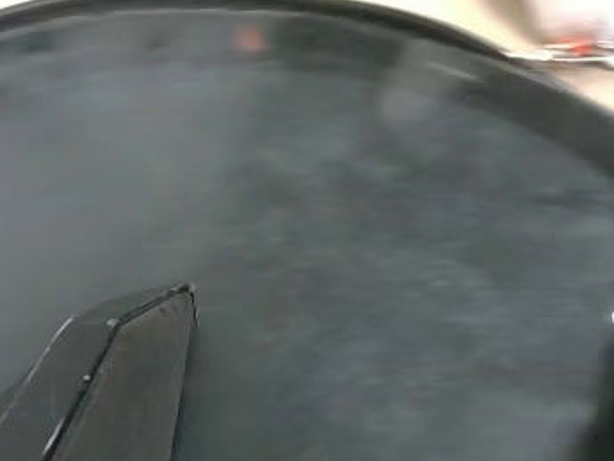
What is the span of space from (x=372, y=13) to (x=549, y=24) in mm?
52

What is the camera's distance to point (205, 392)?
104mm

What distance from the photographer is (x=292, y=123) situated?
0.459ft

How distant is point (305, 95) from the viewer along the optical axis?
5.69 inches

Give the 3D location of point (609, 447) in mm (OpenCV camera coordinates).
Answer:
(45, 32, 99)

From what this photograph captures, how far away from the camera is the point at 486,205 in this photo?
126 mm

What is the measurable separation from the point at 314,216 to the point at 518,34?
0.324ft

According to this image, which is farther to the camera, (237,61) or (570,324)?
(237,61)

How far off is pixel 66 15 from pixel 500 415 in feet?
0.395

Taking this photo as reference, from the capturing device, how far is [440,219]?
0.124 m

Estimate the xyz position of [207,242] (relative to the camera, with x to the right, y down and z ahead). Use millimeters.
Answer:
(-16, 2, 120)

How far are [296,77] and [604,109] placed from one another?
0.202 ft

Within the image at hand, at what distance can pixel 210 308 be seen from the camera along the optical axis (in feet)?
0.367

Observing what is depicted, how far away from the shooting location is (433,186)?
129mm

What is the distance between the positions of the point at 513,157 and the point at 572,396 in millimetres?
49

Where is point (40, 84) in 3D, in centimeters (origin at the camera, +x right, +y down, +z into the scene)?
(-5.4, -2.9, 14.7)

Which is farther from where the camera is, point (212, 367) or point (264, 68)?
point (264, 68)

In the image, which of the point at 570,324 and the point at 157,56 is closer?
the point at 570,324

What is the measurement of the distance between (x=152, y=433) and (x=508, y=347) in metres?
0.056

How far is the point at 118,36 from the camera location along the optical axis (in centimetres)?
15.3

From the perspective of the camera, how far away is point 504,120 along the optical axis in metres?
0.137
